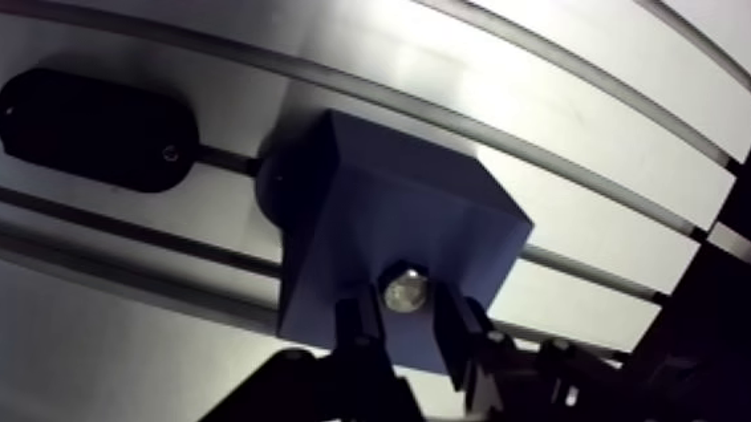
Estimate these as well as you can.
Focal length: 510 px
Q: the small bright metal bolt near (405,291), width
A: A grasp on the small bright metal bolt near (405,291) requires a jaw opening of about 0.7 in.
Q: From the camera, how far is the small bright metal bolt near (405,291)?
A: The small bright metal bolt near (405,291) sits 7.0 in from the camera.
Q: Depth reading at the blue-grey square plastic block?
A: Relative to the camera, the blue-grey square plastic block sits at a depth of 6.6 in.
